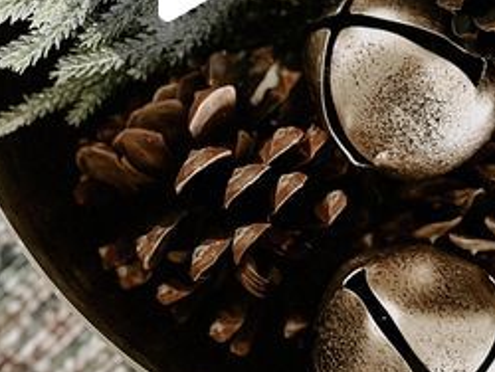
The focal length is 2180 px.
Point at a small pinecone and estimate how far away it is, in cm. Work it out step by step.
Location: (222, 202)
Opposite edges: (159, 92), (301, 333)
Size in pixels = √((301 − 159)² + (333 − 92)²) = 280 px
Physical size ≈ 7.0 cm
Distance = focal length × physical size / size in pixels = 2180 × 7.0 / 280 = 54.5 cm
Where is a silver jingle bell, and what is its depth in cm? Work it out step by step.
Location: (400, 82)
Opposite edges: (343, 2), (462, 163)
Size in pixels = √((462 − 343)² + (163 − 2)²) = 200 px
Physical size ≈ 4.7 cm
Distance = focal length × physical size / size in pixels = 2180 × 4.7 / 200 = 51.2 cm
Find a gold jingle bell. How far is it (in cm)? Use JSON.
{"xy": [414, 353], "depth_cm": 52.6}
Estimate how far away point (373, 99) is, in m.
0.516
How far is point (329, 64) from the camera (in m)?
0.525
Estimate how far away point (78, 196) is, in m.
0.569
